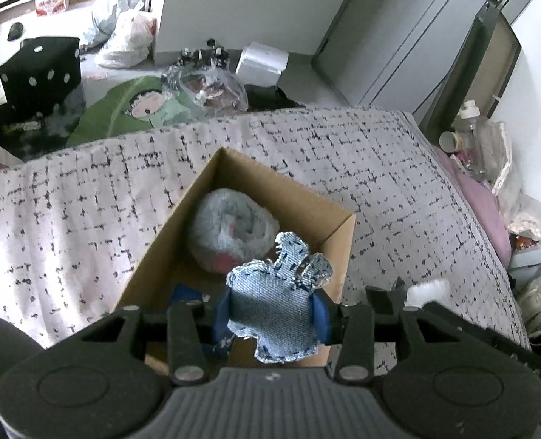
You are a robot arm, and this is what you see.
The range offset of point (299, 14) beyond point (191, 84) is 19.8 cm.
From the viewpoint of this photo, point (384, 47) is 105.9 cm away.
Weighing point (385, 269) against point (36, 270) for camera distance, the nearer is point (36, 270).
